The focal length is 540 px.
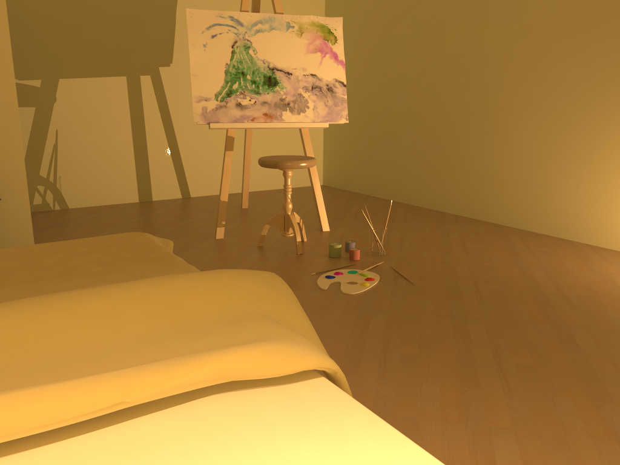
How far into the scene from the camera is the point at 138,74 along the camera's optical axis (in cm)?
457

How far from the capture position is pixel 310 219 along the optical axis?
4.12 metres

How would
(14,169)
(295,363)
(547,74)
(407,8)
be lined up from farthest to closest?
(407,8), (547,74), (14,169), (295,363)

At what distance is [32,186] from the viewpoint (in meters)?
4.29

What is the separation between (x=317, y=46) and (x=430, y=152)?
1.41 meters

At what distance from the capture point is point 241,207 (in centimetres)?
455

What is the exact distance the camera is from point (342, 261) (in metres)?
3.02

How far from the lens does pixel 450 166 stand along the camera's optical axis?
14.2 feet

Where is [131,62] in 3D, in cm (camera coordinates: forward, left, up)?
(452, 150, 143)

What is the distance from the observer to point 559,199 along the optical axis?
11.7 feet

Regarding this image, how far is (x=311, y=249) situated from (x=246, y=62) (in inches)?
51.1

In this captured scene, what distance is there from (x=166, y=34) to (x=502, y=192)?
308 cm

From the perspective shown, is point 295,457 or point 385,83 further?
point 385,83

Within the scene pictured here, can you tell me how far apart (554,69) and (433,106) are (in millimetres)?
1074

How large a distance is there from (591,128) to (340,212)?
6.24 feet

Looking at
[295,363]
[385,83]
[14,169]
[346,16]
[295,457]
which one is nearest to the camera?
[295,457]

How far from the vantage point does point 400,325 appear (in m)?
2.16

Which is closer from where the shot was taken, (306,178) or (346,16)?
(346,16)

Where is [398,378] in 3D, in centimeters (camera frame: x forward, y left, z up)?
(175, -29, -47)

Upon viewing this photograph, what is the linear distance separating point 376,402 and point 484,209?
9.24 ft

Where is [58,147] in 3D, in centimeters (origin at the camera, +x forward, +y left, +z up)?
(434, 203, 69)

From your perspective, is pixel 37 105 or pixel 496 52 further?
pixel 37 105

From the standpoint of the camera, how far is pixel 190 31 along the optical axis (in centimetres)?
337
